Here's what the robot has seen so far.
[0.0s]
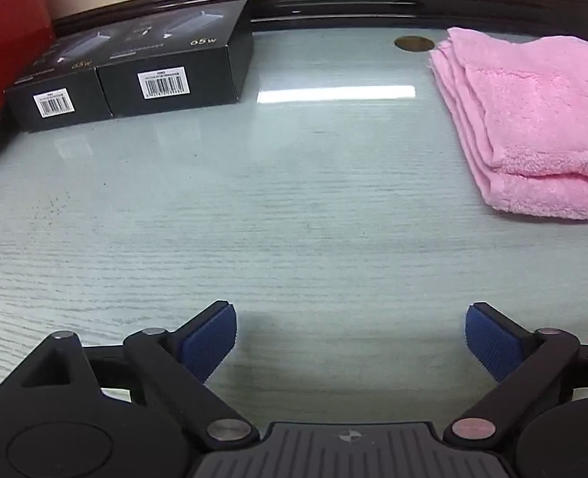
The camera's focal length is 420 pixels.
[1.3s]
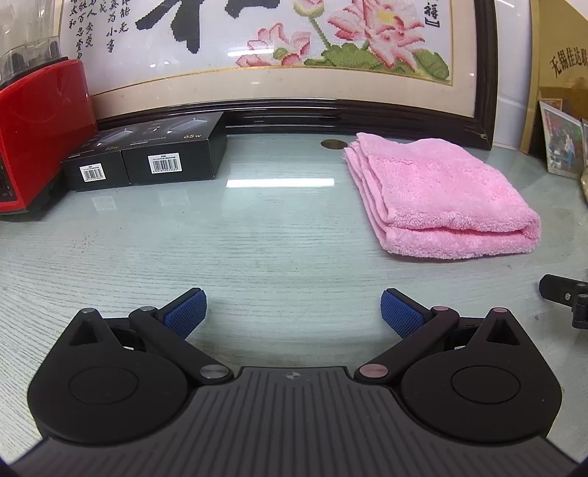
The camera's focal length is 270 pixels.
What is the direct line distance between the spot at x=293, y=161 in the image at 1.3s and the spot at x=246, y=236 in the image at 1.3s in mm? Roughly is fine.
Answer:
137 millimeters
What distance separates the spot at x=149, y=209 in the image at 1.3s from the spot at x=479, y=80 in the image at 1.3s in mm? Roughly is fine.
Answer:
503 millimeters
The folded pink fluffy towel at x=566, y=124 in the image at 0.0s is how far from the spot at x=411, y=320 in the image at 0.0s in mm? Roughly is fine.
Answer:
151 millimeters
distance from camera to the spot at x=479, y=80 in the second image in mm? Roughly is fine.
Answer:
324 millimeters
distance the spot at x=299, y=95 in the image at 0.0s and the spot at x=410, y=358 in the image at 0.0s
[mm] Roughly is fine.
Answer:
206 millimeters
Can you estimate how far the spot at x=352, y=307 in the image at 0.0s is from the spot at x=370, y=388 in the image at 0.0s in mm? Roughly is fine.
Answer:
38 millimeters
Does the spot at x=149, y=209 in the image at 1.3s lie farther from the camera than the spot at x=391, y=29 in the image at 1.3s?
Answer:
no
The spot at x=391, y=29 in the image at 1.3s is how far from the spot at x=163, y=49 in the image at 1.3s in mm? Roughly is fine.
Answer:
346 millimeters
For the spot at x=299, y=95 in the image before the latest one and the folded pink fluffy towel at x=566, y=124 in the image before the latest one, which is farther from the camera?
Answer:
the spot at x=299, y=95 in the image before the latest one
